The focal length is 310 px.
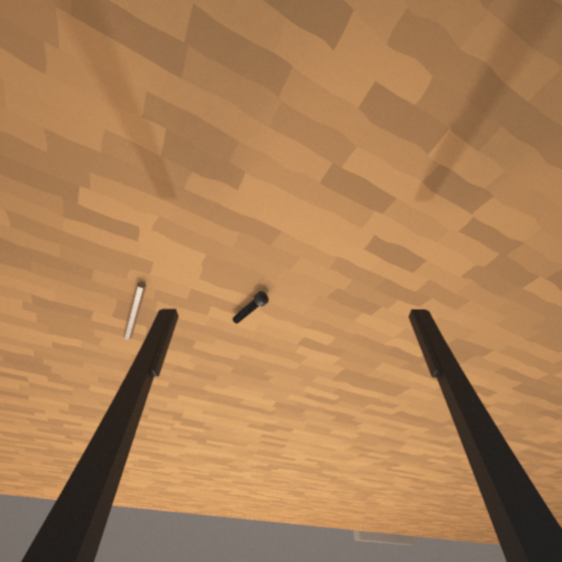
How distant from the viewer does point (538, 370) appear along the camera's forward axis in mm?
265

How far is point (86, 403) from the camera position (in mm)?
328

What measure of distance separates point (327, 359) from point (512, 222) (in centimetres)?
15.9

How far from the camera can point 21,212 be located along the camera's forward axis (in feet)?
0.527

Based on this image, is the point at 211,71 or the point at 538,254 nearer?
the point at 211,71

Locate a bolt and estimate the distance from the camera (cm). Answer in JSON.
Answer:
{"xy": [248, 308], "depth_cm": 20.2}

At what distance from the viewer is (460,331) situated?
22.7 cm

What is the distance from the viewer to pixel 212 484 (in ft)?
1.868

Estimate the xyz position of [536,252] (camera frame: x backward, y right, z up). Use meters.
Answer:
(-0.174, 0.143, 0.016)

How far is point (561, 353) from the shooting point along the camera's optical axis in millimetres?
246

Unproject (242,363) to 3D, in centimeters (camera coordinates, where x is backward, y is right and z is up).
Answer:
(-26.5, -3.3, -7.1)

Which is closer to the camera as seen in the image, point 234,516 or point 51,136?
point 51,136

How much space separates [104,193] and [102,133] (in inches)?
1.17

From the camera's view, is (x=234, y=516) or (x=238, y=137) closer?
(x=238, y=137)

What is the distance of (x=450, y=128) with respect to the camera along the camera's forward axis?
0.422 ft

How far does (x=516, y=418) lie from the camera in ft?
1.108

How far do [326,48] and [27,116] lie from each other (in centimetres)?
12.3

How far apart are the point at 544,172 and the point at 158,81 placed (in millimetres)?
170
